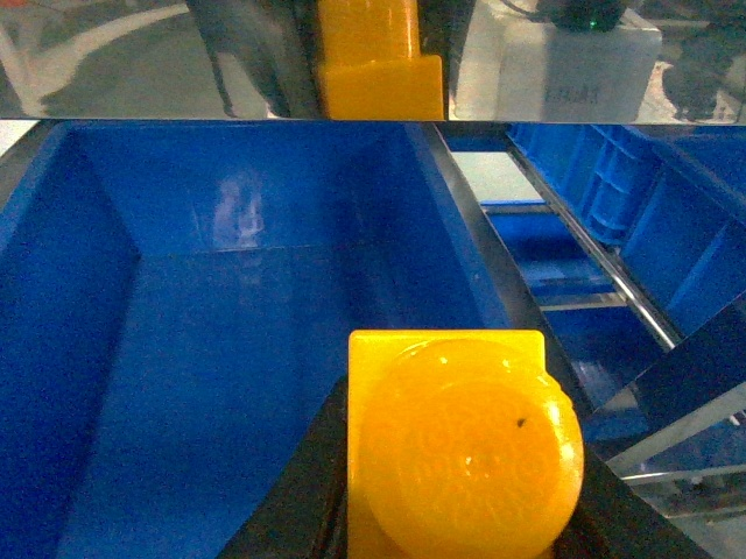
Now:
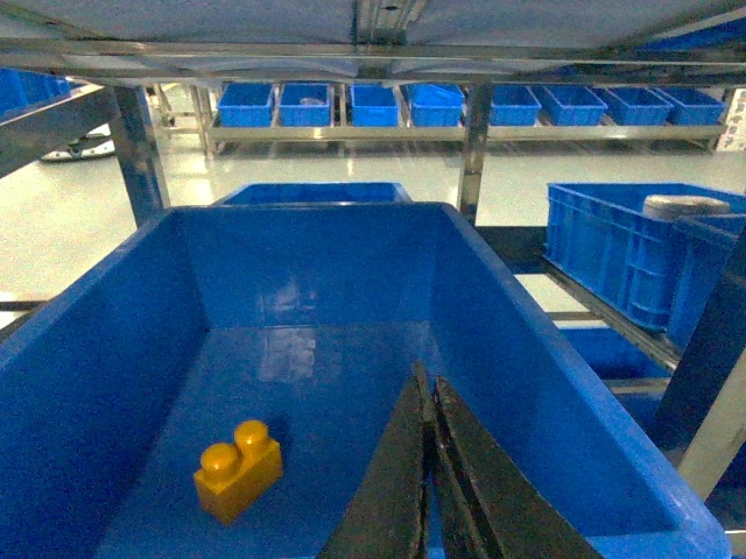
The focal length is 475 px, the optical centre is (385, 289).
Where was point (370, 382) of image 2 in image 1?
[322, 325]
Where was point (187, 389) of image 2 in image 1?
[126, 341]
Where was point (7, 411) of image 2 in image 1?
out of view
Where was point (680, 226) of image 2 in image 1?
[659, 150]
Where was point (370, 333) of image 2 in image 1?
[320, 260]
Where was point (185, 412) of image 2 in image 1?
[129, 372]
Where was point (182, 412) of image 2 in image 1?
[125, 372]
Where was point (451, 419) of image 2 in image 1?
on the gripper
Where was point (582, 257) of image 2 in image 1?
[548, 147]
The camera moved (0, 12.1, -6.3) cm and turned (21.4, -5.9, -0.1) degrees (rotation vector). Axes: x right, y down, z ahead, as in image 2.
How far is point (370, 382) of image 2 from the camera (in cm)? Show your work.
In image 1: (322, 325)
Lens distortion: small
With the camera's turn undone = (322, 325) rotated by (-21.4, 5.9, 0.1) degrees = (368, 517)
Parallax in y = 517 - 382 = 135 px
Pixels from centre = 517 - 289 = 228 px
Depth = (focal length · move down - pixels from centre · move ahead) / parallax = (475 · 12.1 - 228 · (-6.3)) / 135 = (5747.5 - (-1436.4)) / 135 = 7183.9 / 135 = 53.2 cm
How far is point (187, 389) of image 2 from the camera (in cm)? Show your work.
In image 1: (126, 341)
Lens distortion: small
With the camera's turn undone = (126, 341) rotated by (-21.4, 5.9, 0.1) degrees = (161, 529)
Parallax in y = 529 - 389 = 140 px
Pixels from centre = 529 - 289 = 240 px
Depth = (focal length · move down - pixels from centre · move ahead) / parallax = (475 · 12.1 - 240 · (-6.3)) / 140 = (5747.5 - (-1512)) / 140 = 7259.5 / 140 = 51.9 cm
